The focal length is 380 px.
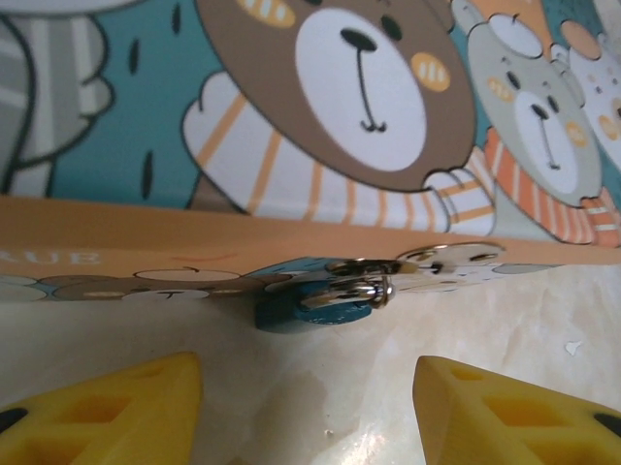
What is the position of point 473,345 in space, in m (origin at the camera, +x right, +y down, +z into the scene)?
(0.069, 0.045, 0.156)

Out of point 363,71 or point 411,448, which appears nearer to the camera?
point 363,71

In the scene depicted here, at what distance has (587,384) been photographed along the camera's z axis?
0.613ft

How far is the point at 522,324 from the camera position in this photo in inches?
6.91

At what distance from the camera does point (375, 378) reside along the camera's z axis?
12.8 cm

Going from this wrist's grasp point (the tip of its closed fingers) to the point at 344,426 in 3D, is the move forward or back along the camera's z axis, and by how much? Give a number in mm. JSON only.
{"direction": "forward", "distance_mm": 24}

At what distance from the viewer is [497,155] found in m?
0.068

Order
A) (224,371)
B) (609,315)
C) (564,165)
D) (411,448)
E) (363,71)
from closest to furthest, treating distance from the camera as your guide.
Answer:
(363,71)
(564,165)
(224,371)
(411,448)
(609,315)

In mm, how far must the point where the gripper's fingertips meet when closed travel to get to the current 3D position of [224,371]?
26

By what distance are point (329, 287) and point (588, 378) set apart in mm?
180

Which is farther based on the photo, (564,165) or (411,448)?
(411,448)

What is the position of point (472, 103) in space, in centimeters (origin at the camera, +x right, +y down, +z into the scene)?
(3.1, -2.4, 6.9)

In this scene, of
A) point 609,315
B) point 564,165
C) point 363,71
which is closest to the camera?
point 363,71

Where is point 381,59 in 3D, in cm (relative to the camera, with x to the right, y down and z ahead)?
(1.2, -2.8, 6.1)

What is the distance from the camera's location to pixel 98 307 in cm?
9.5

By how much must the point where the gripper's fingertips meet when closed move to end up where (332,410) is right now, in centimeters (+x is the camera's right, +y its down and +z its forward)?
(0.8, 2.0, 2.3)

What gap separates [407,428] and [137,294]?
98 millimetres

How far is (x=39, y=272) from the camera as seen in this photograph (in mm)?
63

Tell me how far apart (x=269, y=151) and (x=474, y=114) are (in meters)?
0.043

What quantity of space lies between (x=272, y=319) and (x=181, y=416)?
0.106 feet

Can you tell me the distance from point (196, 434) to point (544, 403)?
79 mm

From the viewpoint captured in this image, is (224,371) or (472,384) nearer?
(472,384)

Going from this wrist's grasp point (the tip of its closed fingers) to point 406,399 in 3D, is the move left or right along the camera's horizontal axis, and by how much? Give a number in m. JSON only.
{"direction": "right", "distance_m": 0.035}

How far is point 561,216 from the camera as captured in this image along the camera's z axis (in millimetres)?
72

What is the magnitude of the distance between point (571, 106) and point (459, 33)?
0.038m

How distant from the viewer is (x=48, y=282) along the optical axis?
7.0 cm

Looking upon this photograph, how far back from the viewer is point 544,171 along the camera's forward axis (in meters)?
0.074
